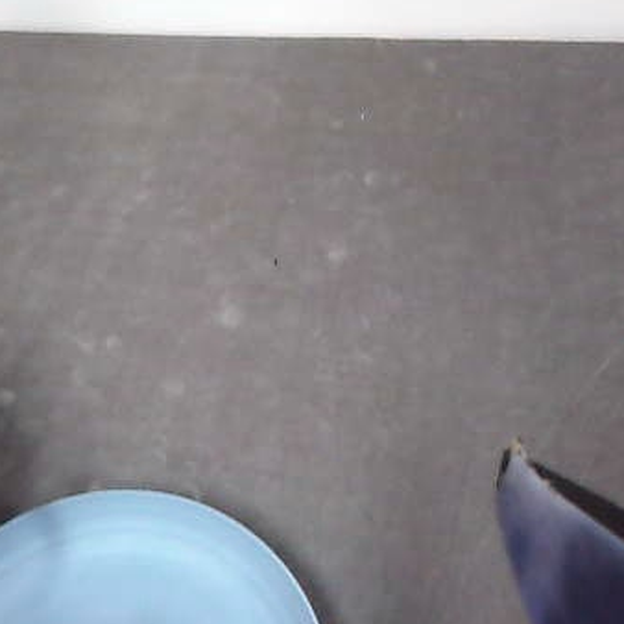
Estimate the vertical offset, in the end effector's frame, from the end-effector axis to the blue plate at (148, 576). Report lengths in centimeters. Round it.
down 19 centimetres

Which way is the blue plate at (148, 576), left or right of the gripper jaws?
left

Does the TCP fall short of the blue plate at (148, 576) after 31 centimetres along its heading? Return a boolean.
false

